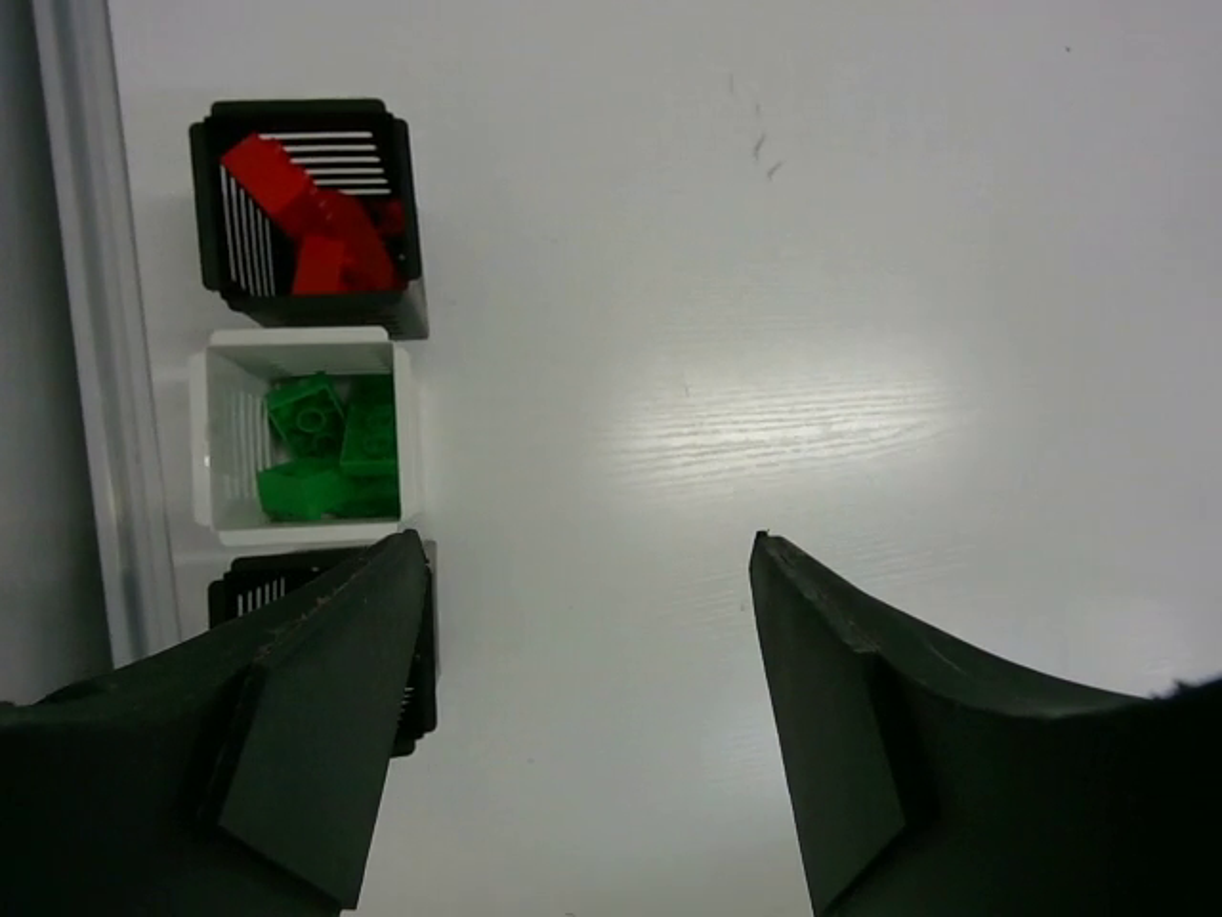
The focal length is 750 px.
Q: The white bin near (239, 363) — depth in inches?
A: 12.8
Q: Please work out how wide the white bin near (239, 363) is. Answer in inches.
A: 3.4
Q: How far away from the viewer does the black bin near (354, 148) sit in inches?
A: 13.0
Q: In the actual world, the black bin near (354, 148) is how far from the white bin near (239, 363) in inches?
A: 4.3
